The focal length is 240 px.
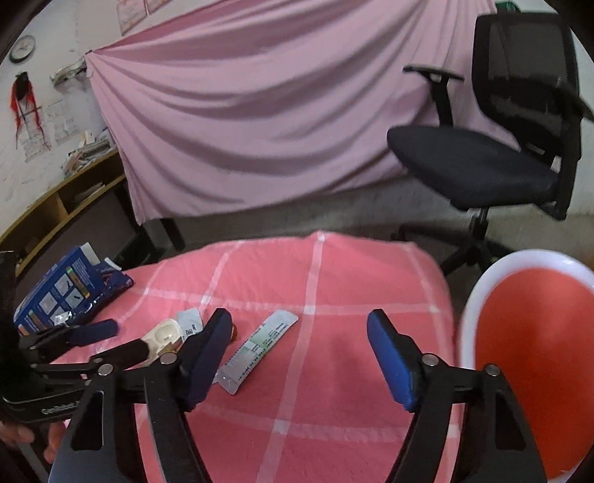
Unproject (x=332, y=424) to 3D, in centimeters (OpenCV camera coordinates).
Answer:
(2.0, 10.3, 10.2)

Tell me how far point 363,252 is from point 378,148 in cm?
71.4

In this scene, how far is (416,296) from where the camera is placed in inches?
6.96

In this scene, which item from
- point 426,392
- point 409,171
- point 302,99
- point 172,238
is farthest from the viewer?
point 172,238

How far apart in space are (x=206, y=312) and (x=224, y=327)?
0.384ft

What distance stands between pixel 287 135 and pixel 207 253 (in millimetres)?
693

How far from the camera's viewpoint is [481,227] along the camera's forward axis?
0.56 m

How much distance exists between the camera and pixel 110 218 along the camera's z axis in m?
1.07

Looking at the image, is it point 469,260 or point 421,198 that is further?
point 421,198

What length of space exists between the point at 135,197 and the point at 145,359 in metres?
1.08

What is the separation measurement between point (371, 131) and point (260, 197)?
0.52 meters

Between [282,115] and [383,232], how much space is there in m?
0.67

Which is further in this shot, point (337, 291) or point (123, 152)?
point (123, 152)

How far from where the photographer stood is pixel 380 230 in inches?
41.14

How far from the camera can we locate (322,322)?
0.565ft

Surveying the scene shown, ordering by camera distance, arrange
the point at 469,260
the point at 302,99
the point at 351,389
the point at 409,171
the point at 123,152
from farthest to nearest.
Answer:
the point at 123,152 > the point at 302,99 > the point at 469,260 > the point at 409,171 > the point at 351,389

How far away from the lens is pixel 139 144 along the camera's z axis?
2.787 ft

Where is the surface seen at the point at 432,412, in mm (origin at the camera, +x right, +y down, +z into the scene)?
(38, 47, 44)

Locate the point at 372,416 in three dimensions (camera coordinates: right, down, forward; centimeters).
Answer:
(4.3, 9.9, 10.1)

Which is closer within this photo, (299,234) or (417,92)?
(417,92)

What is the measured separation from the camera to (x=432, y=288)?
18.4 cm

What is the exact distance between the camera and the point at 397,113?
716 millimetres

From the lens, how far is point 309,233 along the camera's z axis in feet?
3.86
